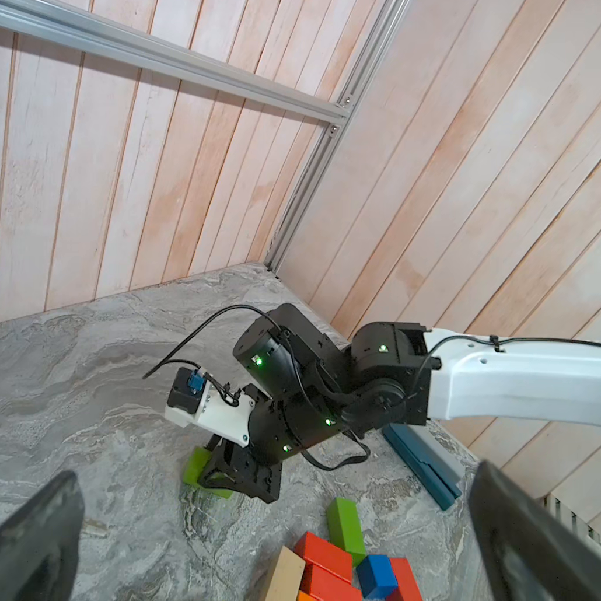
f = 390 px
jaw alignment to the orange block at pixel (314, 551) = 4.3 cm right / 37.2 cm down
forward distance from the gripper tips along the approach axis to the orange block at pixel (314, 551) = 18.5 cm
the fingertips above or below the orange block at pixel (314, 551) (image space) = above
